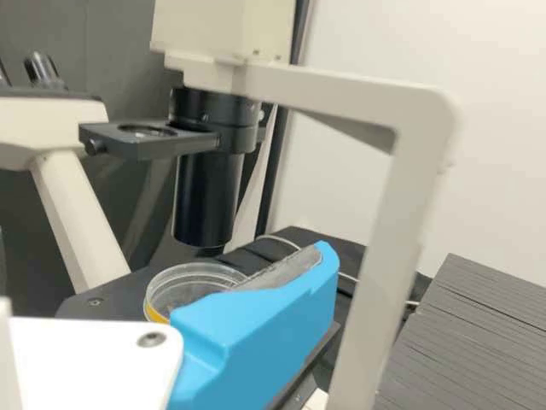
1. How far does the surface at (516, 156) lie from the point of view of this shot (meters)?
0.741 meters
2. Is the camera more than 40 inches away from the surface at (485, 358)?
no
